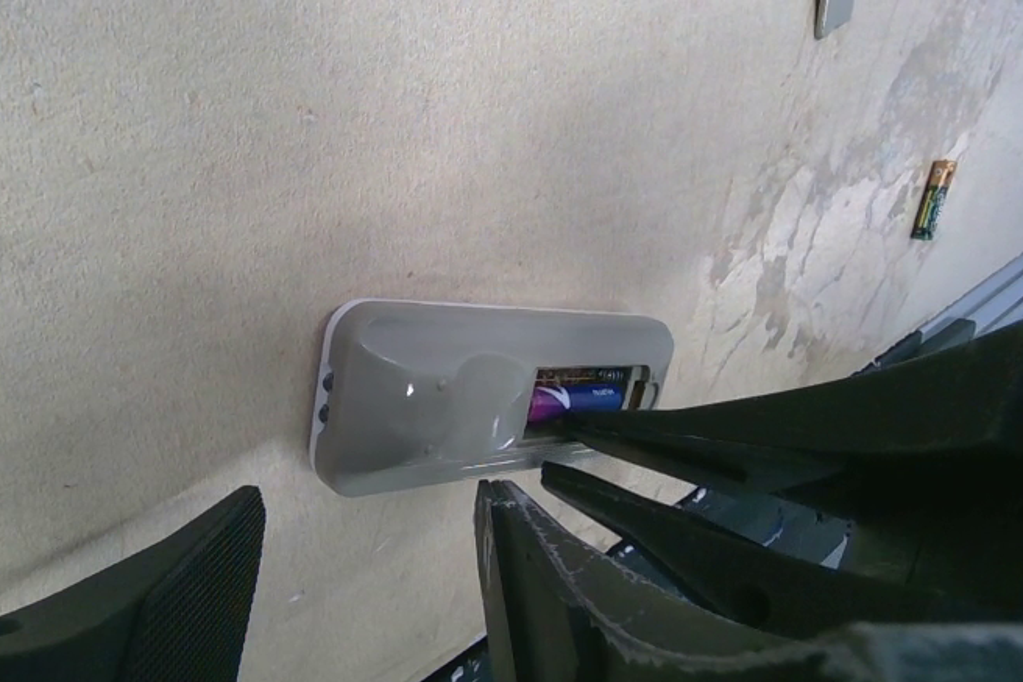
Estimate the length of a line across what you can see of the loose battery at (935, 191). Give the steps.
Real size ≈ 4.3 cm
Edges: (920, 239), (945, 160)
Size in pixels = √((945 − 920)² + (239 − 160)²) = 83 px
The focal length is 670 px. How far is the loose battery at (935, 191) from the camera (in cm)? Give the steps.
Depth = focal length × real size ÷ size in pixels = 670 × 4.3 ÷ 83 = 34.7 cm
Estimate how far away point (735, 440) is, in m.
0.147
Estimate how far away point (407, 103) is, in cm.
16.1
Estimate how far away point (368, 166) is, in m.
0.160
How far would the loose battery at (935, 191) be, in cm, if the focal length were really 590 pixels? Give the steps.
Depth = focal length × real size ÷ size in pixels = 590 × 4.3 ÷ 83 = 30.6 cm
